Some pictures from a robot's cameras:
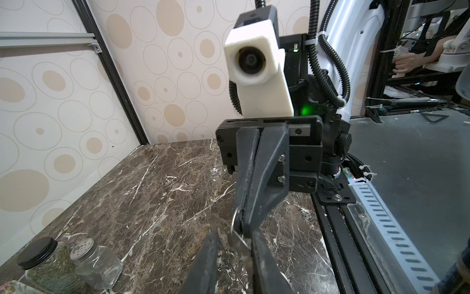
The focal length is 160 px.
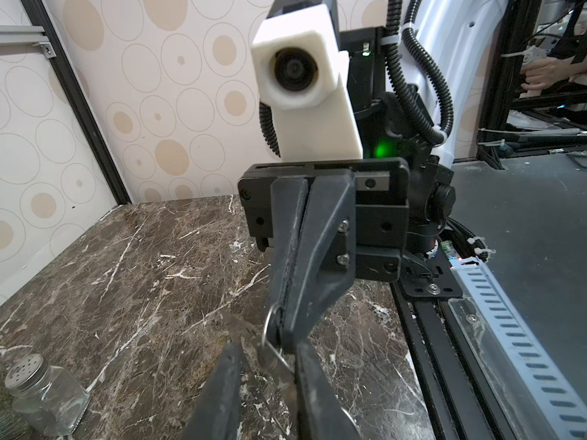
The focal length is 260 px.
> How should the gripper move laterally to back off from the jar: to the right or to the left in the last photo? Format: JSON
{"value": "right"}
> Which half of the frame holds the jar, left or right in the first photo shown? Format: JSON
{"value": "left"}
